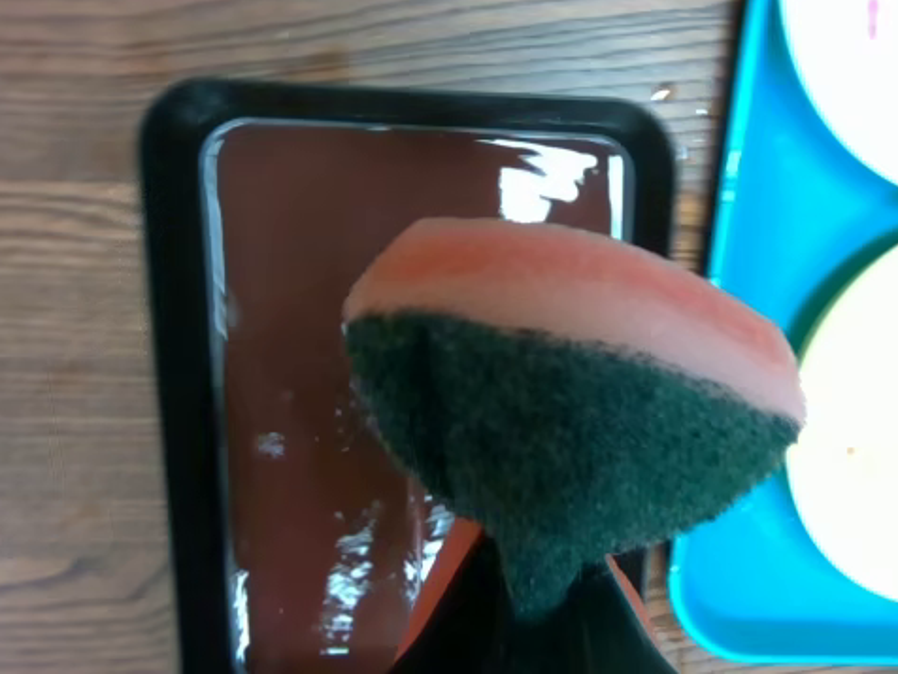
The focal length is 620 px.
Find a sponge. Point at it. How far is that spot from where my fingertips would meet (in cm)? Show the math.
Where the fingertips would meet: at (527, 553), depth ≈ 9.5 cm
Sponge: at (578, 384), depth ≈ 6.1 cm
Ahead = object depth - fingertip depth = 6.1 - 9.5 = -3.4 cm
Right of the fingertips ≈ 0.5 cm
Down from the fingertips ≈ -2.9 cm
Total distance = √(ahead² + right² + down²) = √((-3.4)² + 0.5² + (-2.9)²) = 4.5 cm
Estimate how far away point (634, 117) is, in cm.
25.4
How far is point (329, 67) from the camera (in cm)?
24.3
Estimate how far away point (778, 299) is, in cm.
27.5
